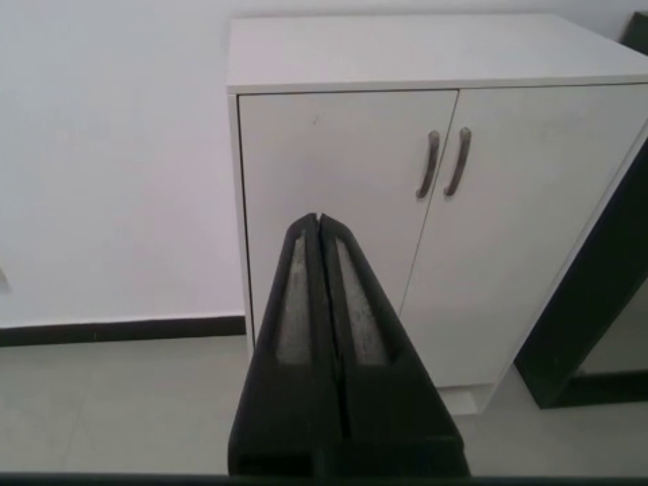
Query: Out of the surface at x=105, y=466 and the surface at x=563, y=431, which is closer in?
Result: surface at x=105, y=466
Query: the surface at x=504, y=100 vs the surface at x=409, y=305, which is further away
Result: surface at x=409, y=305
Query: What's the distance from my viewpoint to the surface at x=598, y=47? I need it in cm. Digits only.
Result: 62
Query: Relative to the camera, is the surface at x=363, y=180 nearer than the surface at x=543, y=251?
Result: Yes.
